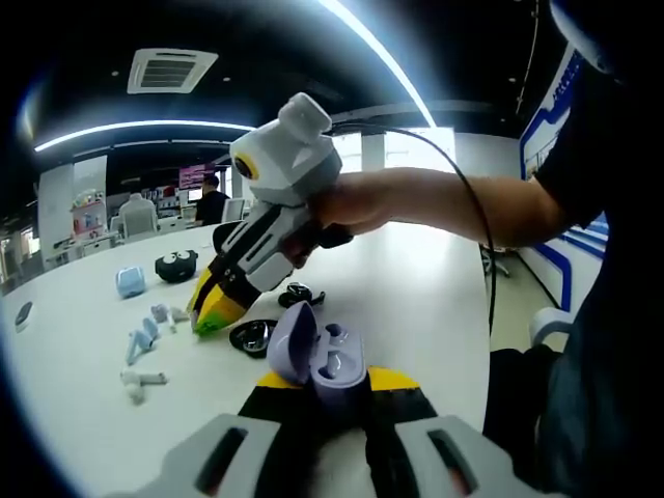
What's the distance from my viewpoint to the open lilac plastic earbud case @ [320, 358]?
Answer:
It's about 8.5 centimetres away.
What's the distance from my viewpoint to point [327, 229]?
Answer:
It's about 21.6 centimetres away.
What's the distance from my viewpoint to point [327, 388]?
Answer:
It's about 7.3 centimetres away.
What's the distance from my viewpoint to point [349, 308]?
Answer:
It's about 20.5 centimetres away.
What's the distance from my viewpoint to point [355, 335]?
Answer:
It's about 10.4 centimetres away.
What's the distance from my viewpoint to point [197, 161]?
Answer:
It's about 505.5 centimetres away.
